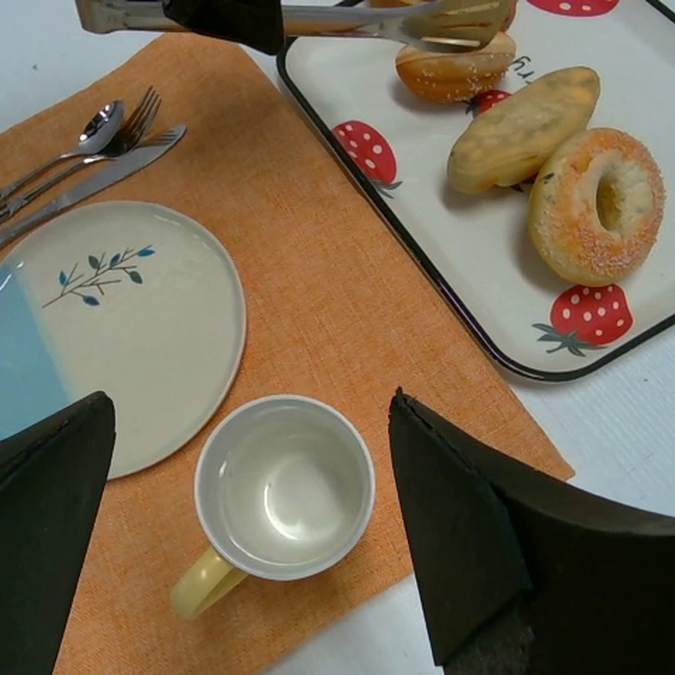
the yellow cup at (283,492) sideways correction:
11 millimetres right
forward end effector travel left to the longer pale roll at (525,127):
256 millimetres
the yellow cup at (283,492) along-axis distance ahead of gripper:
59 millimetres
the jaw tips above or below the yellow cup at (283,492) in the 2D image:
above
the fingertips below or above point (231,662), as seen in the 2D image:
above
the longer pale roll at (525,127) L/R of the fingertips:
right
